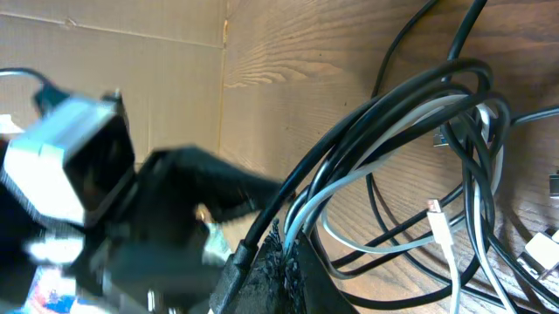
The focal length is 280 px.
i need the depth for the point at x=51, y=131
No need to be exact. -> 0.11 m.
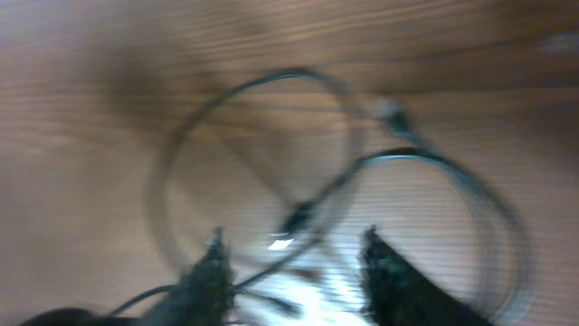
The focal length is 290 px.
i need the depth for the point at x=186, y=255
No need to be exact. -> 0.27 m.
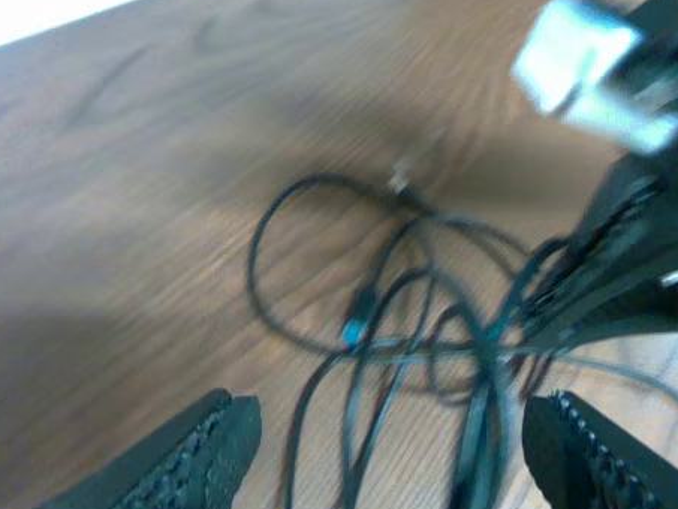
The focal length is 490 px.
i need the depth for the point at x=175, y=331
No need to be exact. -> 0.32 m.
